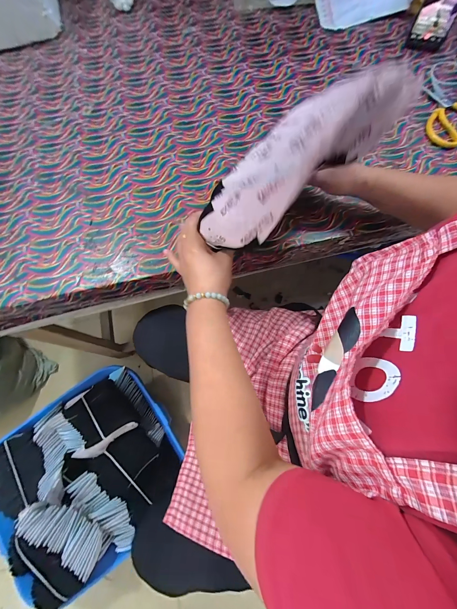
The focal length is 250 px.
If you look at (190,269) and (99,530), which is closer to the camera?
(190,269)

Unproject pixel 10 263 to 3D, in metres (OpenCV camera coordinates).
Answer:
(-0.402, -0.075, 0.470)

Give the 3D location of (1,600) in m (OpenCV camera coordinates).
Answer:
(-0.748, 0.977, 0.840)

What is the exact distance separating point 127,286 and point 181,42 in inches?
25.31

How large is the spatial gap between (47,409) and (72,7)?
1198mm

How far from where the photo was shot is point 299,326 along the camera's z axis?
1.523ft

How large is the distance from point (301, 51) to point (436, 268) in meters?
0.707

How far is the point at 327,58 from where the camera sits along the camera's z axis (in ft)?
1.957

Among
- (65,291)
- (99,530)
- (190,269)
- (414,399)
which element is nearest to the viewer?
(414,399)

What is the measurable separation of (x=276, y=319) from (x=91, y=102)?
0.649 metres

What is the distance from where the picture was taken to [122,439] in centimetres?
82.7

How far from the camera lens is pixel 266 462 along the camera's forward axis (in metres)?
0.225

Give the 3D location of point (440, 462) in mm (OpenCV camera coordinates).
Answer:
(106, 79, 127)

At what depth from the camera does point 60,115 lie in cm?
58.4

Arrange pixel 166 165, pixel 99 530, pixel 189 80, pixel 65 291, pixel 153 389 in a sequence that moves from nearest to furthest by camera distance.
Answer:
pixel 65 291
pixel 166 165
pixel 189 80
pixel 99 530
pixel 153 389

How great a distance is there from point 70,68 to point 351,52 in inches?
26.47

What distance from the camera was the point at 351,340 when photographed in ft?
0.814

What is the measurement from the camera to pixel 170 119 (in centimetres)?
56.0

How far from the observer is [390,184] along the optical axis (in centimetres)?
39.4

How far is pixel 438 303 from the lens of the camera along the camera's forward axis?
0.186 meters

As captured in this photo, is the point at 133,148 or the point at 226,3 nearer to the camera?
the point at 133,148

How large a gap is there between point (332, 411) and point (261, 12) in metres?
0.930

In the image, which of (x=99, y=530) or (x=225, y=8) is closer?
(x=225, y=8)
